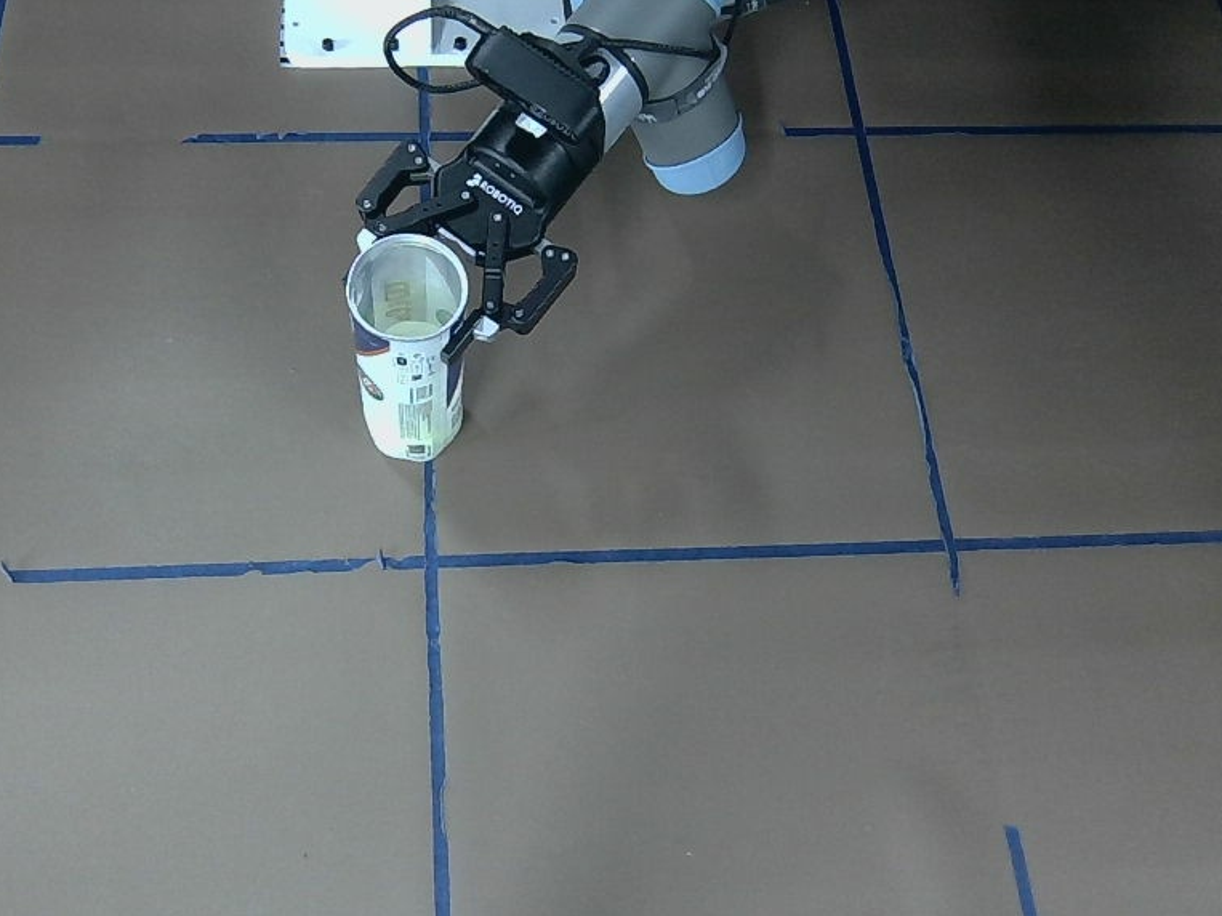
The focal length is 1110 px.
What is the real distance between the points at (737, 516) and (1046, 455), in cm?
26.0
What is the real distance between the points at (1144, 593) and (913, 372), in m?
0.24
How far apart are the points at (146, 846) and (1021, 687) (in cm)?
63.2
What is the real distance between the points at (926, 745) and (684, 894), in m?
0.20
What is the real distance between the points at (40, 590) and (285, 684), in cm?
19.5
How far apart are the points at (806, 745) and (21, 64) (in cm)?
88.9
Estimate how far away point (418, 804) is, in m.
0.76
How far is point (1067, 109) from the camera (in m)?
1.04
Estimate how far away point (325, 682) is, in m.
0.79
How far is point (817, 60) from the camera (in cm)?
105.9
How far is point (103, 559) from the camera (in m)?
0.82
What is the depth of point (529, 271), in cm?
69.7
